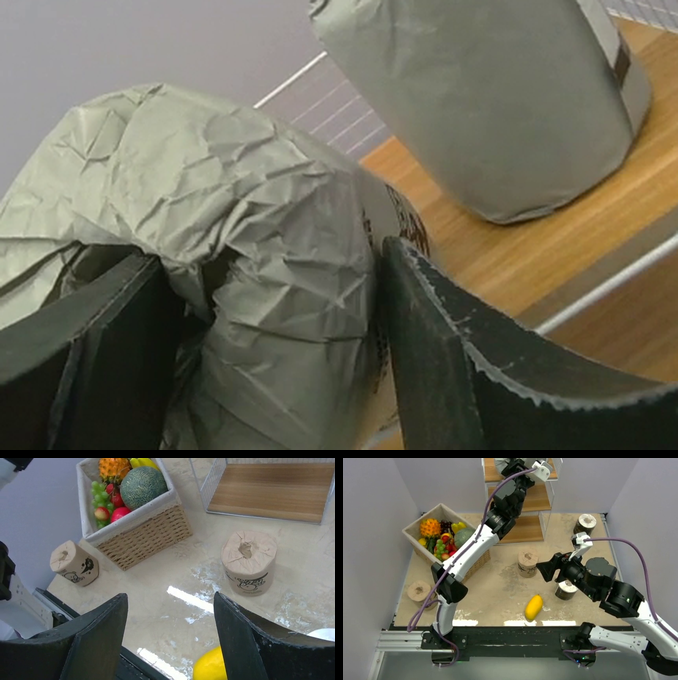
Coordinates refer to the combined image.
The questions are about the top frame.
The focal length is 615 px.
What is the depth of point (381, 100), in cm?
23.2
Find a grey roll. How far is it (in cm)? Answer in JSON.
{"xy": [246, 190], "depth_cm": 11.8}
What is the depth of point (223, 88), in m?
0.429
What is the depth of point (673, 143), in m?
0.221
